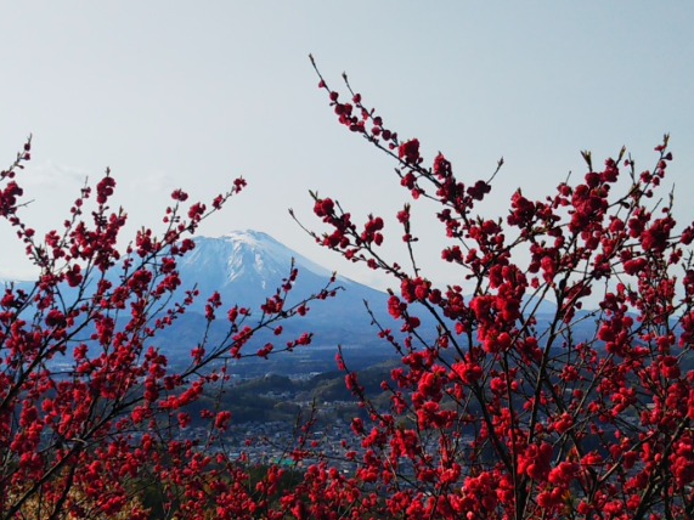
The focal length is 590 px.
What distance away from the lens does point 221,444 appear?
840 cm

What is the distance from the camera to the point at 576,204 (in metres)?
4.11

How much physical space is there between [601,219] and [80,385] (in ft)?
19.6

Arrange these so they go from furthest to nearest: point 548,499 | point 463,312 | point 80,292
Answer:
1. point 80,292
2. point 463,312
3. point 548,499

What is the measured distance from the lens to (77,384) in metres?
6.77

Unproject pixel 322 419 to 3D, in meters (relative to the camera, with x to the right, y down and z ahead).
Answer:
(-2.72, 17.45, 64.18)

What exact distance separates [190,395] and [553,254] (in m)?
3.55

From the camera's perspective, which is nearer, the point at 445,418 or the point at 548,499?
the point at 548,499

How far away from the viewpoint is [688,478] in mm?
3430

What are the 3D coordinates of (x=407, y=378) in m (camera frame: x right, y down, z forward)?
(0.64, 1.26, 6.33)

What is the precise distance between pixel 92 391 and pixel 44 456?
102 centimetres

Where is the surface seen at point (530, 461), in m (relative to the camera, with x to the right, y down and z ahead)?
(0.97, 1.07, 3.20)

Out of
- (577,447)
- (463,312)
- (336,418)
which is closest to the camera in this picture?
(463,312)

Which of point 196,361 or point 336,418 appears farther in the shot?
point 336,418

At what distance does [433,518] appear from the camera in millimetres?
6253

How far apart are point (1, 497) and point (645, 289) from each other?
745cm

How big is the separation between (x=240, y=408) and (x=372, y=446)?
61594 millimetres

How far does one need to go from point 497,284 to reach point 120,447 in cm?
569

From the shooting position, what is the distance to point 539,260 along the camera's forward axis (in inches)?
173

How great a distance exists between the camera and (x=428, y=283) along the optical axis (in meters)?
4.13

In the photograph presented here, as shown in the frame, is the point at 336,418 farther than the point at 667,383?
Yes

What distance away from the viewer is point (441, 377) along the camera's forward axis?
4.11 meters

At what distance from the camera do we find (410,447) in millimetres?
4852
